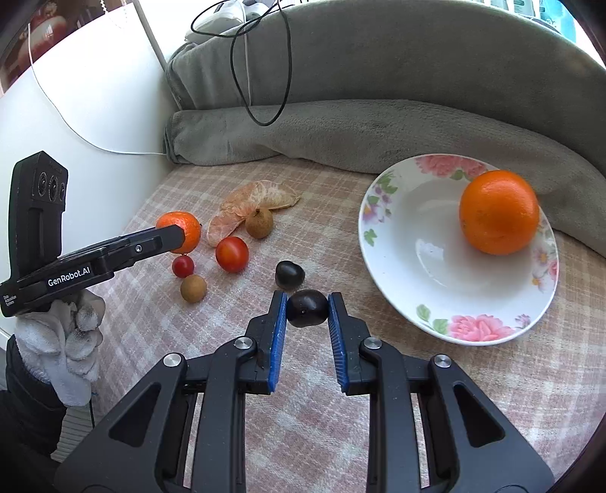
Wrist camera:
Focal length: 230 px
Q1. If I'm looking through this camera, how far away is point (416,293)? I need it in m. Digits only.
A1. 0.138

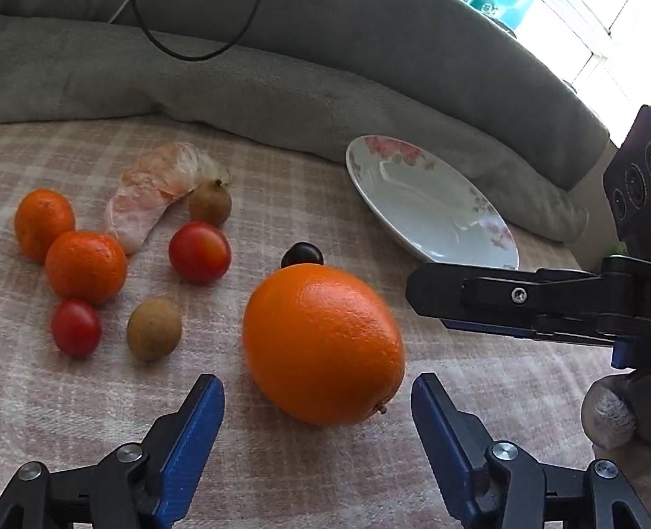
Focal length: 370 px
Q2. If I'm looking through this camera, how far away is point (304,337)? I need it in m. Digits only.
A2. 0.124

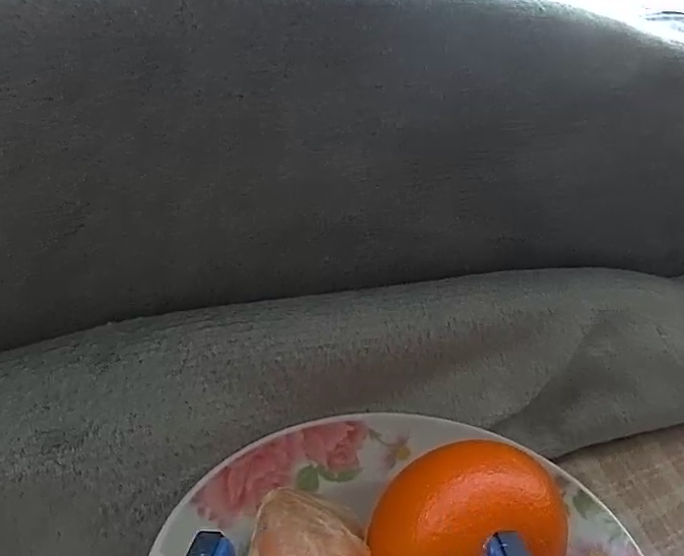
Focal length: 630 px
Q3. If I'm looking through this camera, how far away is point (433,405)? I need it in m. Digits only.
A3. 0.251

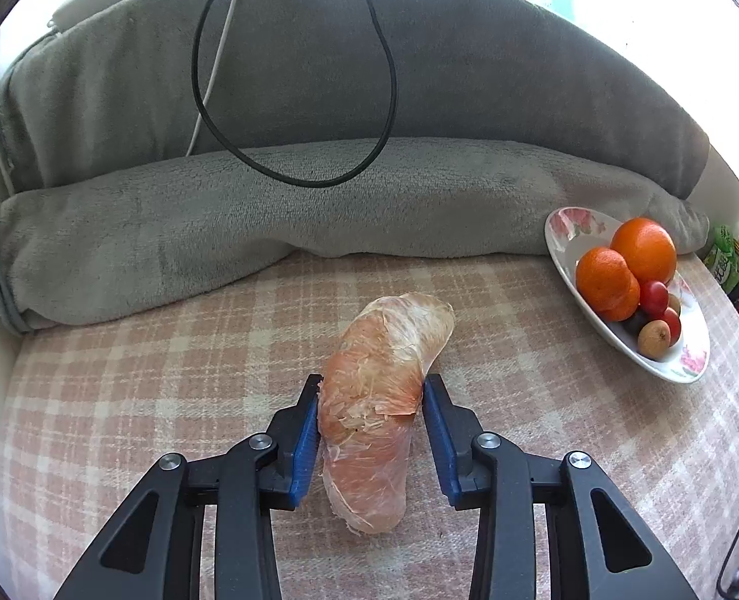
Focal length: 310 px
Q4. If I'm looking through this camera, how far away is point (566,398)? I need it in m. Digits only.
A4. 0.142

